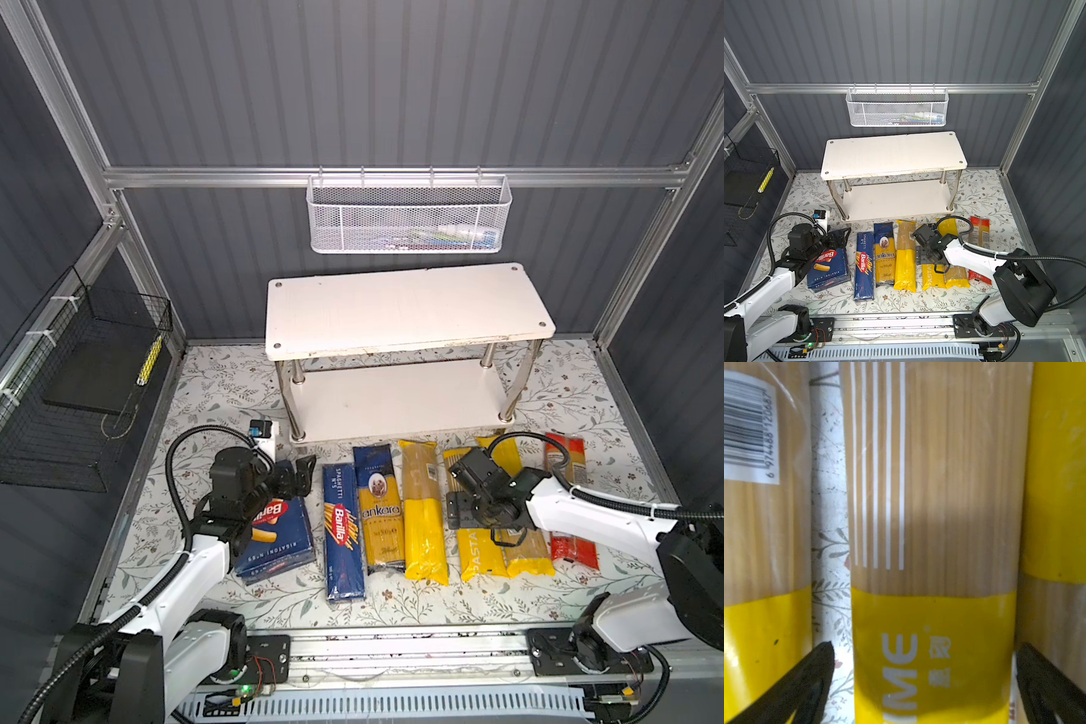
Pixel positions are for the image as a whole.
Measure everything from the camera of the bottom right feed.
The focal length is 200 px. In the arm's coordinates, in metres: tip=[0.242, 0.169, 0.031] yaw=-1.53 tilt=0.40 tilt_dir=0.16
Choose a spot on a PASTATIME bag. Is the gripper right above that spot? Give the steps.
PASTATIME bag: at (931, 643)
Going straight down, the gripper lands at: (923, 654)
Gap right in the image ≈ 0.003 m
Gap up in the image ≈ 0.010 m
Image right, in the arm's axes = (cos(yaw), sin(yaw)) = (cos(-1.53), sin(-1.53)) = (0.041, -0.999)
Image up, in the arm's axes = (-sin(yaw), cos(yaw)) = (0.999, 0.041)
Move = gap right × image right + gap up × image up = 0.003 × (0.041, -0.999) + 0.010 × (0.999, 0.041) = (0.010, -0.003) m
Goal = tip + move = (0.242, 0.169) + (0.010, -0.003) = (0.252, 0.166) m
Length of the move = √(0.010² + (-0.003)²) = 0.010 m
Lined up (within 0.02 m)? 0.010 < 0.02, so yes
